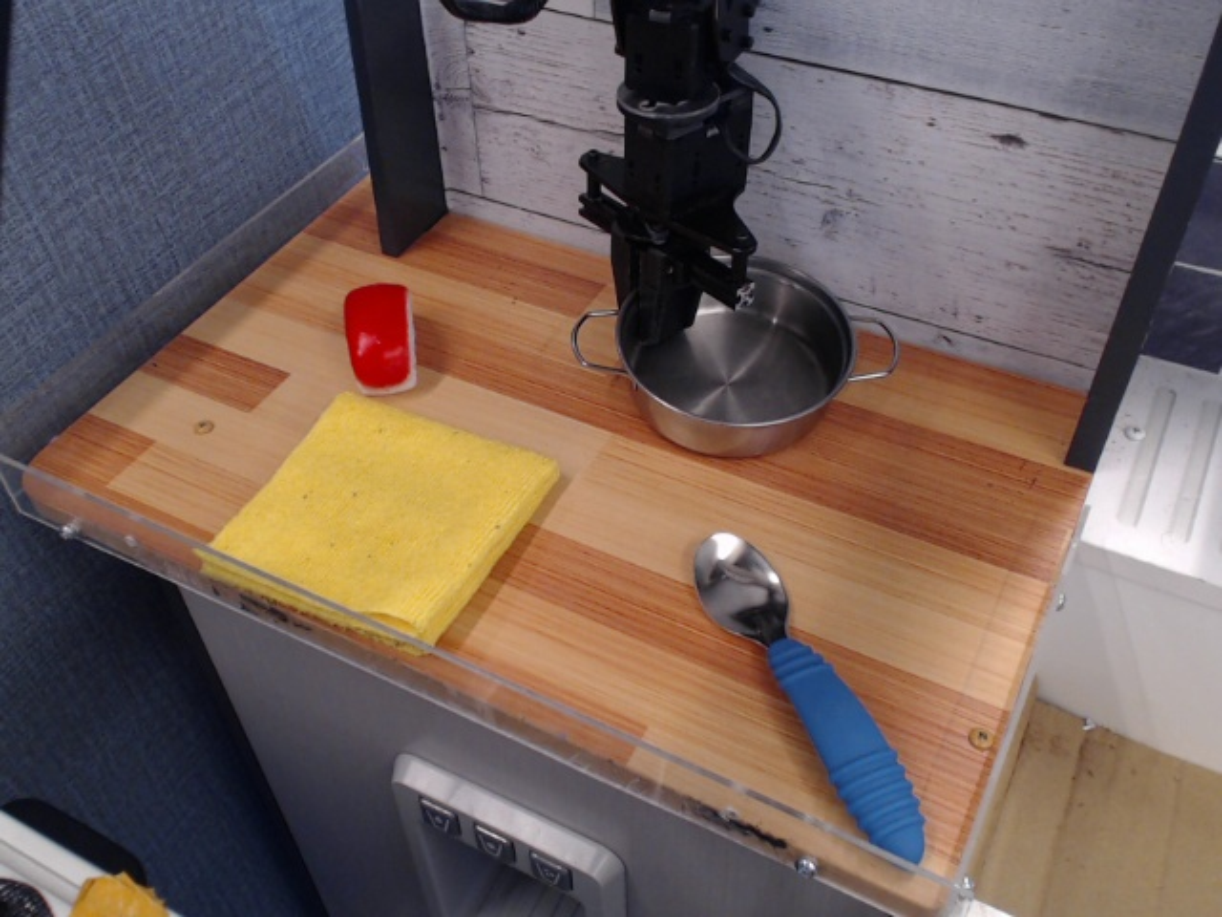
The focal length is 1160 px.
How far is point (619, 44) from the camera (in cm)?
44.4
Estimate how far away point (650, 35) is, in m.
0.427
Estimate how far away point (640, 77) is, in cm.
43.8
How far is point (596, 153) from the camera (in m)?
0.506
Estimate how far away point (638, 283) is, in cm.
50.8
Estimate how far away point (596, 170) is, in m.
0.495
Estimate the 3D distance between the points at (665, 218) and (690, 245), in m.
0.017
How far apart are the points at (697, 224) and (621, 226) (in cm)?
4.1
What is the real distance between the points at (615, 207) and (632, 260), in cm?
2.8
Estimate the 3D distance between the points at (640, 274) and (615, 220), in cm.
2.7
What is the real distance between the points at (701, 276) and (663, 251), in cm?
1.9
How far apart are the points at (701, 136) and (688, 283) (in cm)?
6.2
